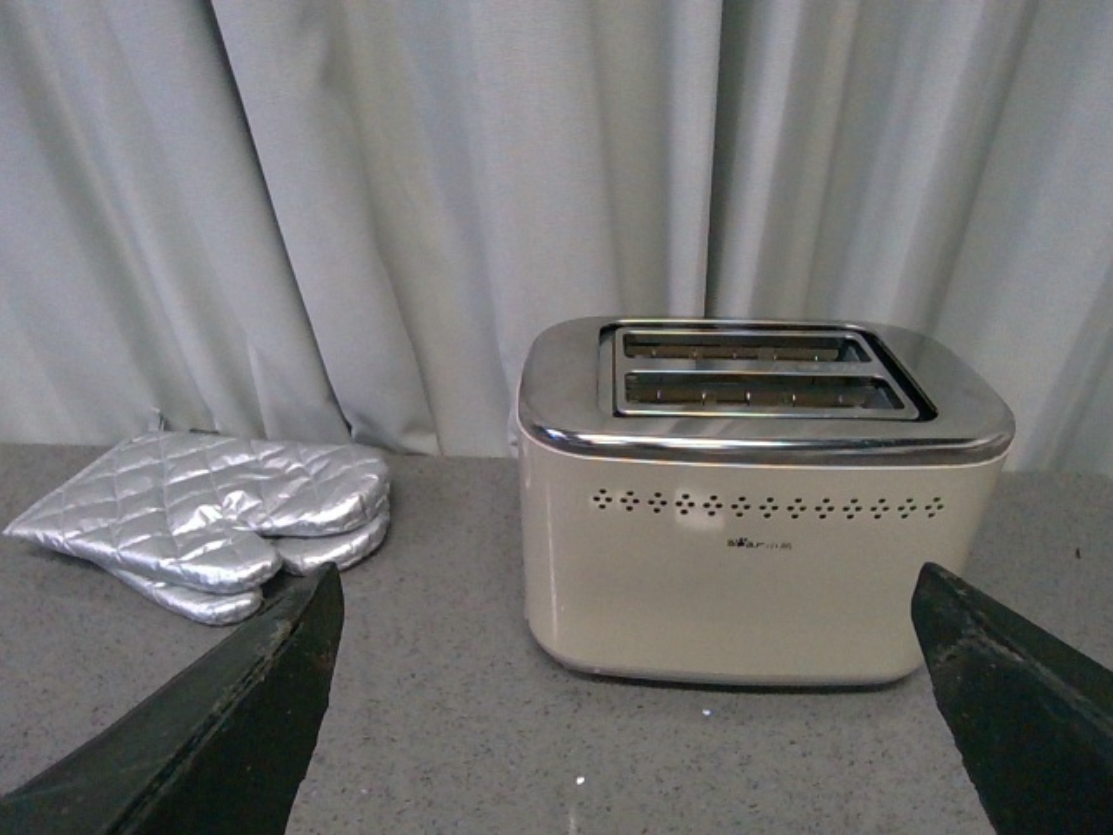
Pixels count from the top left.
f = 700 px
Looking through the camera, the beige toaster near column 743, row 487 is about 32.7 cm away.
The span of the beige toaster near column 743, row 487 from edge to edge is 23.0 cm.
